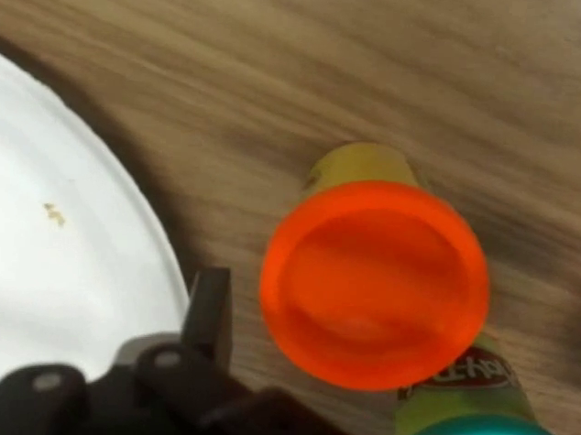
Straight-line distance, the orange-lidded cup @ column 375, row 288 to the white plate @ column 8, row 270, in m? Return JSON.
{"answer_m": 0.128}
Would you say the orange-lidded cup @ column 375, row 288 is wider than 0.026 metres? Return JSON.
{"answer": true}
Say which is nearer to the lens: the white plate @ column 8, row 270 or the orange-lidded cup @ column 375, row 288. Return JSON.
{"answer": "orange-lidded cup"}
